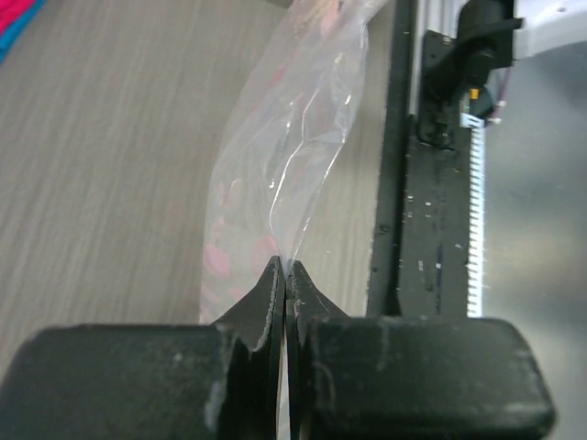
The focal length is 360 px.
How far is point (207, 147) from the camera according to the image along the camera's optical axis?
0.435 meters

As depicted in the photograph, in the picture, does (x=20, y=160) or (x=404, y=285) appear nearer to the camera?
(x=20, y=160)

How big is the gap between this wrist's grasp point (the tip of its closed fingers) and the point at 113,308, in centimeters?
29.4

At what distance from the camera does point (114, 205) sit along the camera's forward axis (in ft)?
1.285

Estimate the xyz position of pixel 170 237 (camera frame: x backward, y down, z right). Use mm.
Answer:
(-399, 17, -138)

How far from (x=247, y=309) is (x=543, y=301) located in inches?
22.37

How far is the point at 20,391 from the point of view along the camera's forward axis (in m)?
0.030

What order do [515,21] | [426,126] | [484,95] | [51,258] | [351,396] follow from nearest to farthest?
[351,396] < [51,258] < [515,21] < [426,126] < [484,95]

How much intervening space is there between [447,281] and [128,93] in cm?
46.5

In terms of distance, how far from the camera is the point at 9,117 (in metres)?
0.385

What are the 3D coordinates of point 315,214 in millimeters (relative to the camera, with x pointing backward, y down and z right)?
(-452, -9, 26)

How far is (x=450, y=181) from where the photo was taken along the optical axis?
0.516m

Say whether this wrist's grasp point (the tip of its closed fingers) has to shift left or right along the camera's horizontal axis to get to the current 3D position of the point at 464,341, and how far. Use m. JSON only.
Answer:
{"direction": "right", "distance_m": 0.019}

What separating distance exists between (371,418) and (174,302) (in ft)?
1.271

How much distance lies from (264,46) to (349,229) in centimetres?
27.6

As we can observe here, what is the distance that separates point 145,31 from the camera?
0.450 meters

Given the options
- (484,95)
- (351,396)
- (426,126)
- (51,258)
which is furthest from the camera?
(484,95)

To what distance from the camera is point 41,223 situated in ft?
1.211

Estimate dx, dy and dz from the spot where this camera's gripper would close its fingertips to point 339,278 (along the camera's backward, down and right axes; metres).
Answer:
(-0.291, 0.050, 0.059)

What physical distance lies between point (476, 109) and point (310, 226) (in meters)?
0.345

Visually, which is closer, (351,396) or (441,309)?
(351,396)

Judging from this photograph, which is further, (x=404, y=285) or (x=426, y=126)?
(x=426, y=126)

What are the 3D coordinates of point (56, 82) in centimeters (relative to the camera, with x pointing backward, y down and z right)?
(-40.6, -15.9, -27.2)

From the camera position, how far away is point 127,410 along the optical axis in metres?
0.029

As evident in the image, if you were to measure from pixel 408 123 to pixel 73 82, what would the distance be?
1.440ft

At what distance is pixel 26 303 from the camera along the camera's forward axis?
0.349 meters

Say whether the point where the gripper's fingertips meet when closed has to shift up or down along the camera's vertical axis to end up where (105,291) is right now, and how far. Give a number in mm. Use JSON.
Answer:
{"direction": "down", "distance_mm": 53}
